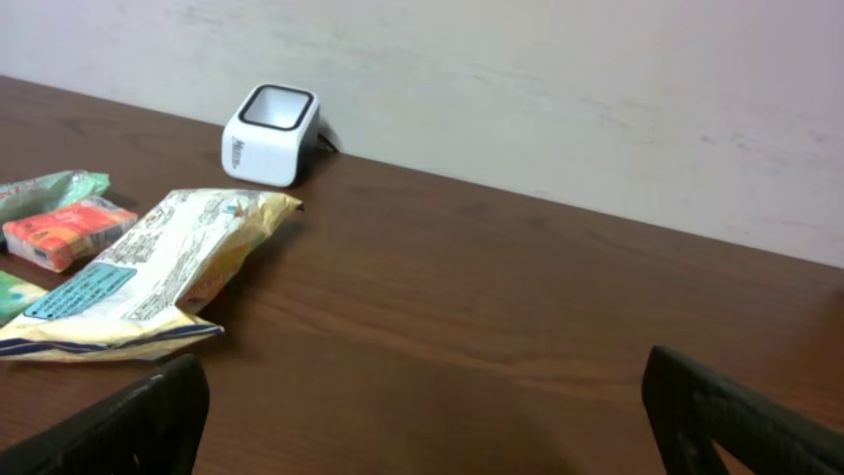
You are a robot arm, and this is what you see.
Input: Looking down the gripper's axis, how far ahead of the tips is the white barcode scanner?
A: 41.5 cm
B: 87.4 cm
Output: A
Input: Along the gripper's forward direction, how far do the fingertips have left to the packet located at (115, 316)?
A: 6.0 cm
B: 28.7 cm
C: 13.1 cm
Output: C
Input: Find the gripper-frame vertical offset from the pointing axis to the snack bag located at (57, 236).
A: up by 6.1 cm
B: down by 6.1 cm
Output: B
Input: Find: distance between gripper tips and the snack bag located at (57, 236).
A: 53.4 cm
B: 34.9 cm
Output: B
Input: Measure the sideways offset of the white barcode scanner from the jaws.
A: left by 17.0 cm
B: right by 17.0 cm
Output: A
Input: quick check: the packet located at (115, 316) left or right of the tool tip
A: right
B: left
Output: B
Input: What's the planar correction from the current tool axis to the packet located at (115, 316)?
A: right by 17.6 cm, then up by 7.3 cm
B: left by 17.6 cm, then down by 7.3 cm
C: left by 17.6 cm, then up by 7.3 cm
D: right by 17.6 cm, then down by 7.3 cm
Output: B
